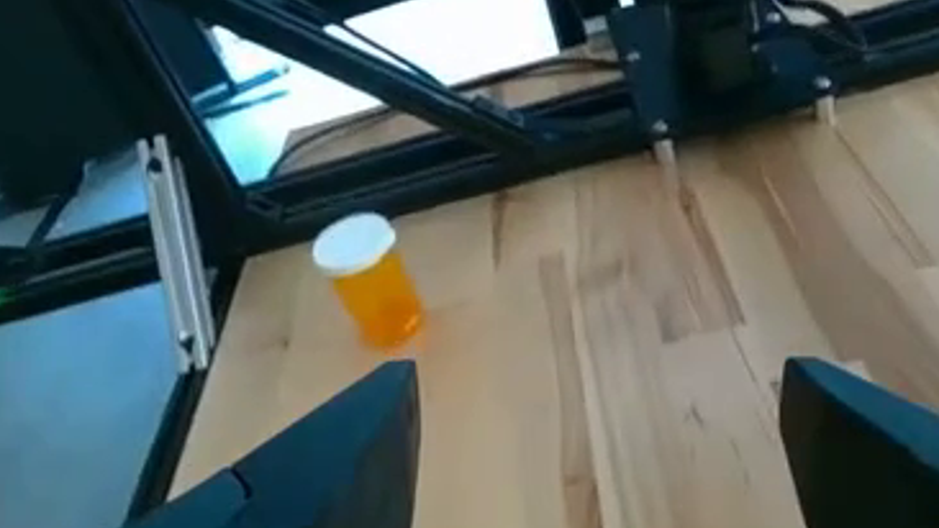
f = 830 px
Quick one: fingertip distance to the white cap? [meters] 0.360
